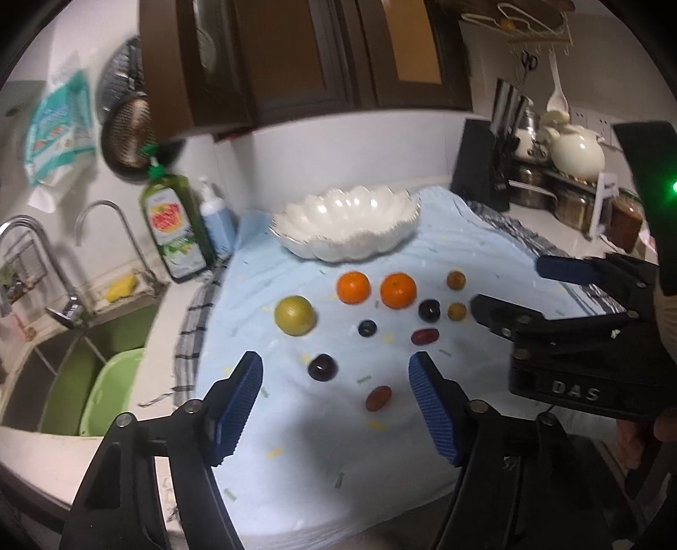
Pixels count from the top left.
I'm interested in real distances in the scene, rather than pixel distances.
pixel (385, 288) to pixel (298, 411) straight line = 0.179 meters
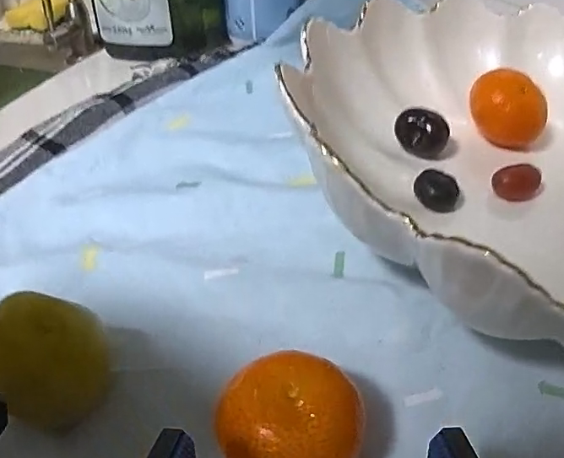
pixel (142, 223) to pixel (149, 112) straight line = 0.106 meters
